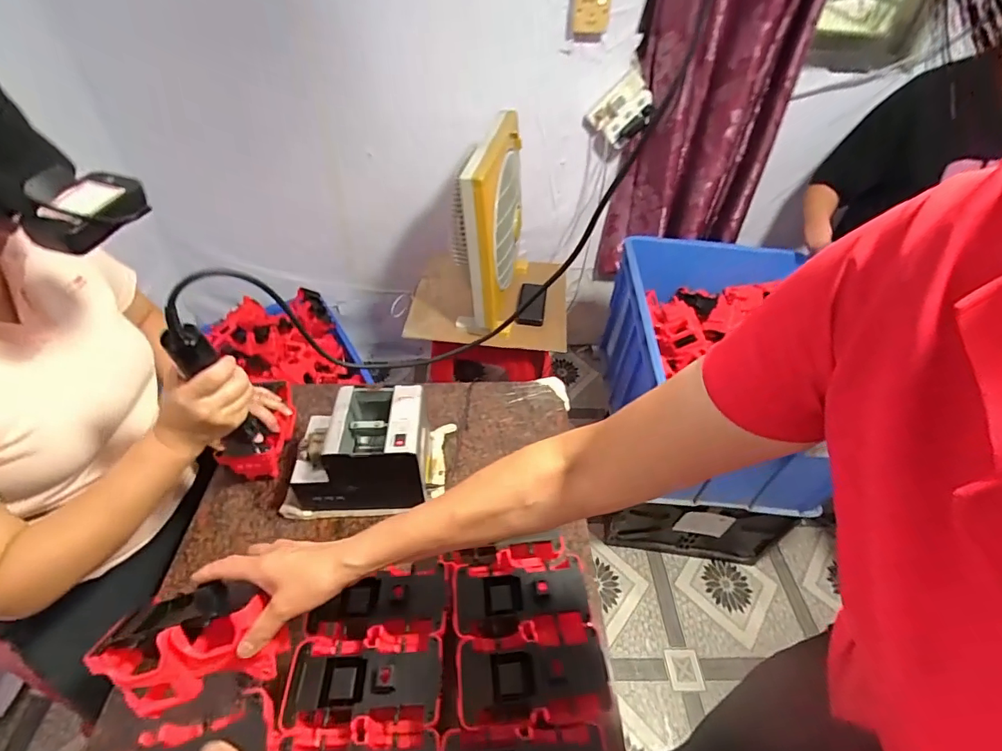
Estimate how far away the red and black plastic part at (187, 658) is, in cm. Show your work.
Edge pixels: (84, 660), (264, 605)
True span ≈ 17.9 cm
Apparent span = √((264 − 84)² + (660 − 605)²) = 188 px
Focal length ≈ 470 px
Depth = focal length × true span / apparent span = 470 × 17.9 / 188 = 44.8 cm
